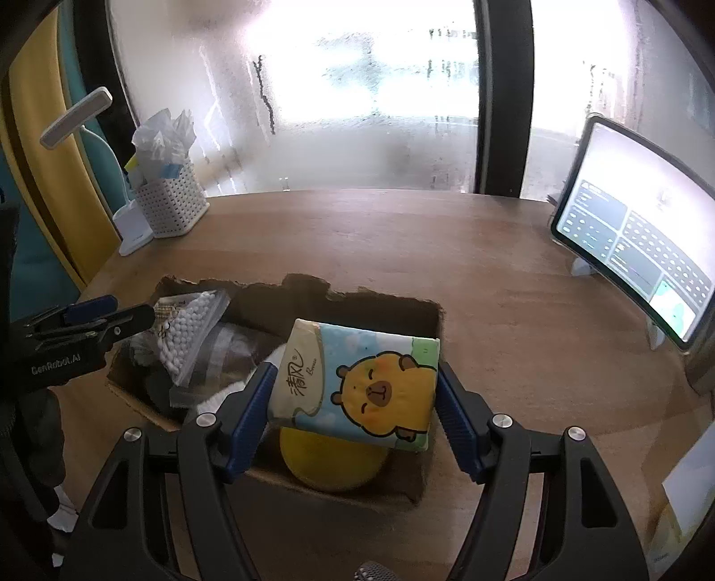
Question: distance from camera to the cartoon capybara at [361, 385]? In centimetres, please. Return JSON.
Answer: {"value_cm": 9.9}

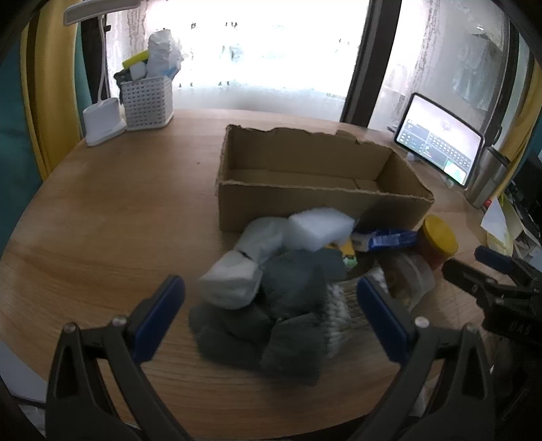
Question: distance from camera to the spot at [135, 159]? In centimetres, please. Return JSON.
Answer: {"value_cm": 28.5}

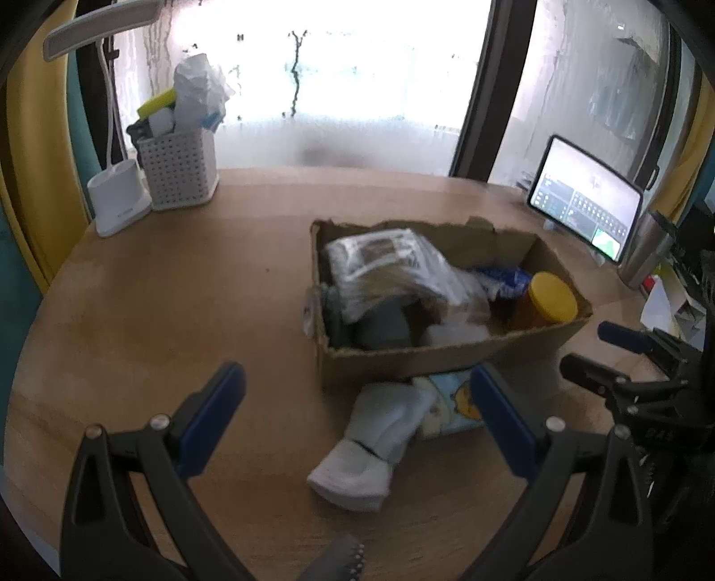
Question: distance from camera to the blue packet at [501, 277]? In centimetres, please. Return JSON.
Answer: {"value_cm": 25.6}

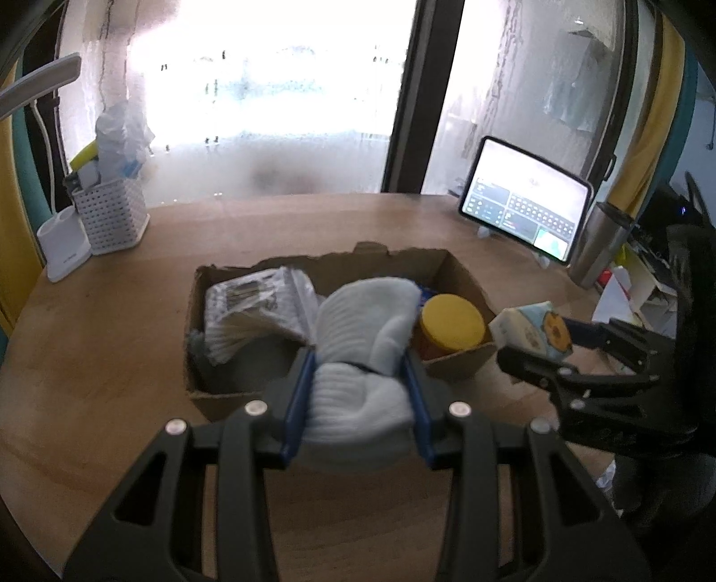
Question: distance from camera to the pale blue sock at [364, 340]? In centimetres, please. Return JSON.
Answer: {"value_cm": 10.9}

